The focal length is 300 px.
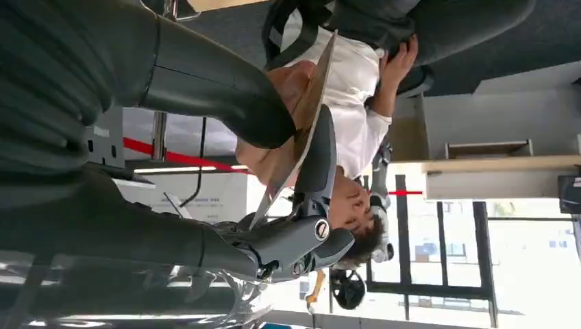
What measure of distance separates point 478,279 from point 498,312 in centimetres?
53.1

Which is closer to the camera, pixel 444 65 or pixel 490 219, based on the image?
pixel 444 65

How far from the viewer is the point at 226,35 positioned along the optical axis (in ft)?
6.522

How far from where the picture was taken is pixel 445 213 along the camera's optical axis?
510.9 cm

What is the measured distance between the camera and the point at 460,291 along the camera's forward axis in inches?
190.44

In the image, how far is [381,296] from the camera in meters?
5.159

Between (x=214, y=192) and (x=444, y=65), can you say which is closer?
(x=444, y=65)

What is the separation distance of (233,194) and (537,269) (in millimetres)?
5123

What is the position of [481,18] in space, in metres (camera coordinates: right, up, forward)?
(0.588, 0.459, 0.906)

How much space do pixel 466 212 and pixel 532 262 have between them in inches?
45.33

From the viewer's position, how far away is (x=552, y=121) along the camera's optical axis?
8.307 feet

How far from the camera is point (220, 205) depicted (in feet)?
18.141

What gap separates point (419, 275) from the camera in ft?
16.580

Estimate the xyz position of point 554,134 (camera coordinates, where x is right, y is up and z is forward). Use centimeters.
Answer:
(225.3, 27.3, 250.7)

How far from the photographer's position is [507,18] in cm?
90.5

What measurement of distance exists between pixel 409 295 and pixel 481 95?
3.697 meters

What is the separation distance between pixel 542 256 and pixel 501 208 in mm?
897

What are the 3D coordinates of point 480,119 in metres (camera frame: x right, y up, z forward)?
(1.726, 0.428, 2.677)

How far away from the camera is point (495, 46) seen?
7.075ft

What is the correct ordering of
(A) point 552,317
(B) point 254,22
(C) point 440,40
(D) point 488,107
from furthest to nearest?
(A) point 552,317 → (D) point 488,107 → (B) point 254,22 → (C) point 440,40

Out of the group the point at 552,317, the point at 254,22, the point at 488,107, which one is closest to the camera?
the point at 254,22

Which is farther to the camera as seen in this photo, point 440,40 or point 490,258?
point 490,258

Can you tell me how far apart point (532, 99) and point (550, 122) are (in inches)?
9.89
